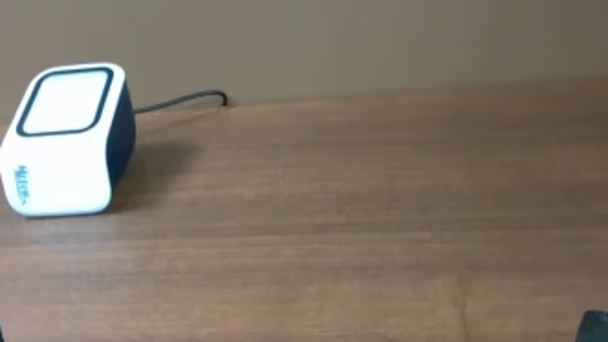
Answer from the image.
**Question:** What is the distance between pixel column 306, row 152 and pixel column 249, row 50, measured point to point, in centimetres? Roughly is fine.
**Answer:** Roughly 14 cm in a straight line.

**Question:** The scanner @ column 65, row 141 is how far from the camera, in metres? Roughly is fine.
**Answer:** Looks like 0.46 m.

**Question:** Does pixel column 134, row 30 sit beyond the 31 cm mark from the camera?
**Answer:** yes

